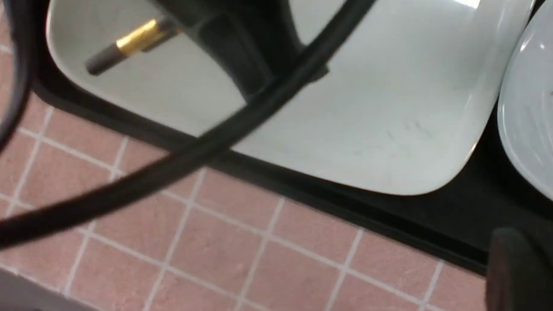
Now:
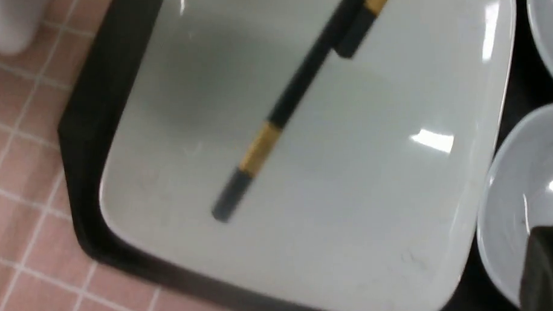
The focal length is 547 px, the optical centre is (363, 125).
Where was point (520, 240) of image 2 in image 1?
[546, 114]
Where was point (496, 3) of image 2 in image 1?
out of view
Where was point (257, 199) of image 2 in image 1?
hidden
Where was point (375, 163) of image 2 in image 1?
[383, 13]
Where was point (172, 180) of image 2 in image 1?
[137, 16]
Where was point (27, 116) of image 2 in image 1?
out of view
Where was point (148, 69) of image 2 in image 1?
out of view
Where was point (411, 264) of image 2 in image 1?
[417, 134]
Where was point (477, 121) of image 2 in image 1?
out of view
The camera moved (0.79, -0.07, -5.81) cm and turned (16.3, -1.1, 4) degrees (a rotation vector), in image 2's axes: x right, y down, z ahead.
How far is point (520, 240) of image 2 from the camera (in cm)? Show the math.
In image 1: (546, 114)
Lens distortion: small
With the camera's turn undone = (546, 114) rotated by (-16.3, 1.1, -4) degrees = (568, 259)
Disparity in x = 568 − 520 = 48 px
Pixels from centre = 568 − 363 = 205 px
Depth = (focal length × move right − pixels from centre × move ahead) / disparity = (547 × 0.79 − 205 × (-5.81)) / 48 = (432.13 − (-1191.05)) / 48 = 1623.18 / 48 = 33.8 cm
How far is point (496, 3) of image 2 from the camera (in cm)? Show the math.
In image 1: out of view, so can't triangulate
Depth by eye ≈ 36.9 cm
